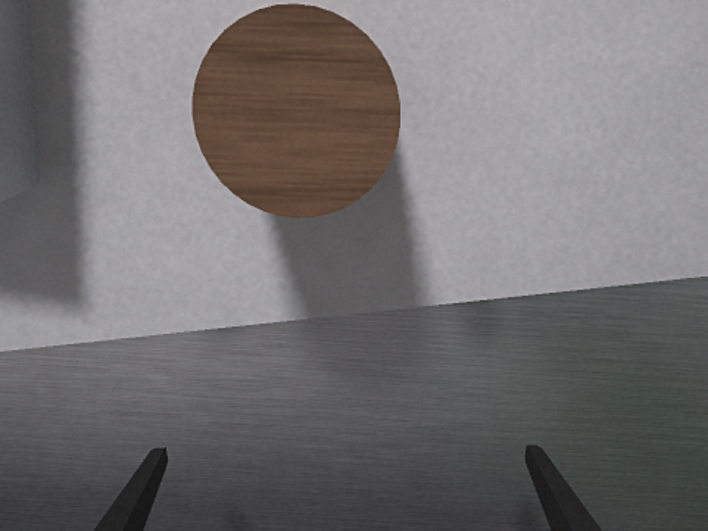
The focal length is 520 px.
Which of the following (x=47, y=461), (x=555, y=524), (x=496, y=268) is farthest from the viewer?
(x=47, y=461)

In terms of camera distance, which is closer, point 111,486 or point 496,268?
point 496,268

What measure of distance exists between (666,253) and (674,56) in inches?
1.55

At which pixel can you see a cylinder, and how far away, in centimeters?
(296,111), 6.9 centimeters

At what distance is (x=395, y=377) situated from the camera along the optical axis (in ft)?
0.403

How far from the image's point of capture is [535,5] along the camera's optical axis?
0.090 metres

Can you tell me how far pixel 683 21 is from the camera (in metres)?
0.091

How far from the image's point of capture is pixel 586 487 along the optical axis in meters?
0.137

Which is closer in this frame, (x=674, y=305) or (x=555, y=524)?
(x=555, y=524)

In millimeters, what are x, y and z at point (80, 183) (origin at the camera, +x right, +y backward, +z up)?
(-55, -103, 17)

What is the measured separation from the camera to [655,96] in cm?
9.6

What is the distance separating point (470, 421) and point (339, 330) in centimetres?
4.1

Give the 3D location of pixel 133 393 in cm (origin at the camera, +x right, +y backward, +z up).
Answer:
(-5.3, -12.5, -3.1)

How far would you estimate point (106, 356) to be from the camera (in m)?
0.120

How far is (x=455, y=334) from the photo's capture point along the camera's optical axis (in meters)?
0.118

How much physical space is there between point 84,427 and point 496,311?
10.4 cm

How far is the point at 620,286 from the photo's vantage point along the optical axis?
113 mm

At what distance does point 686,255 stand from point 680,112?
0.100ft
